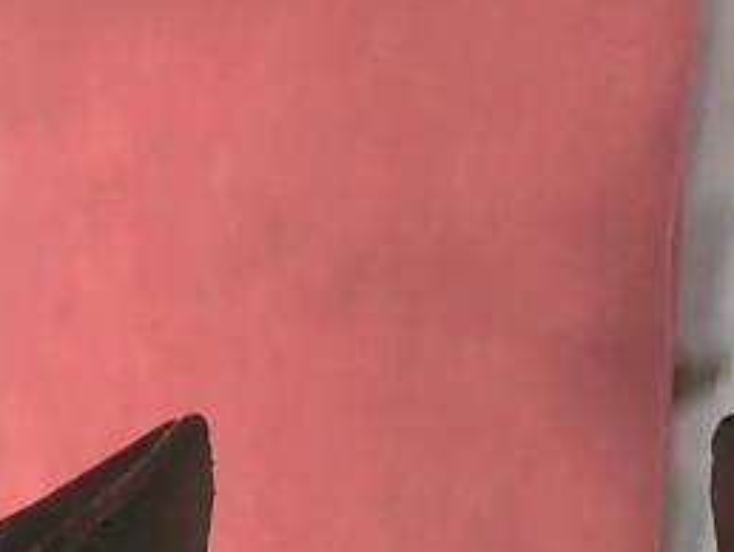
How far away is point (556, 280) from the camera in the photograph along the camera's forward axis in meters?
0.201

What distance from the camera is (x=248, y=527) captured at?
24.1cm

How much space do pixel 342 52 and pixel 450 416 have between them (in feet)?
0.237

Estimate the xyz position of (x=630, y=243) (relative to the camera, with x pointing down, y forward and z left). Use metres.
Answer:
(-0.006, 0.191, -0.046)

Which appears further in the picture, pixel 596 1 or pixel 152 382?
pixel 152 382

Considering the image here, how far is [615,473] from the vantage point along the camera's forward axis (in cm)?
20.2

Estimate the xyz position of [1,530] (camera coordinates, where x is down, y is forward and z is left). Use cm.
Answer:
(2.3, 10.5, 3.3)

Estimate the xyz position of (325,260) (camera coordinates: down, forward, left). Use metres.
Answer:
(-0.003, 0.222, 0.008)

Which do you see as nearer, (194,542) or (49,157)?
(194,542)

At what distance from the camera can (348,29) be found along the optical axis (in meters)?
0.204

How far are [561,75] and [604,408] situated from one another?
0.060 meters

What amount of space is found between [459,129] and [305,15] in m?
0.035

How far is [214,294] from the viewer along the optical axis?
9.23 inches

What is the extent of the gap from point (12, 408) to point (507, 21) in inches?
5.74

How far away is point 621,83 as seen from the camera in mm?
185

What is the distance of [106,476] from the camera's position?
0.120 metres

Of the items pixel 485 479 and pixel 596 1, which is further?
pixel 485 479

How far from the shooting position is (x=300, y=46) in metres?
0.209

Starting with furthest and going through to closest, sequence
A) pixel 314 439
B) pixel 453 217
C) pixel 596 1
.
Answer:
pixel 314 439 > pixel 453 217 > pixel 596 1

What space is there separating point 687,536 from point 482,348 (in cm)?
5.4

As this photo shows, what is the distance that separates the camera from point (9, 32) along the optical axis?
235mm

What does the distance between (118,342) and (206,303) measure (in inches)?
0.97

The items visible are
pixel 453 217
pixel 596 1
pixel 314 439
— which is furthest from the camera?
pixel 314 439
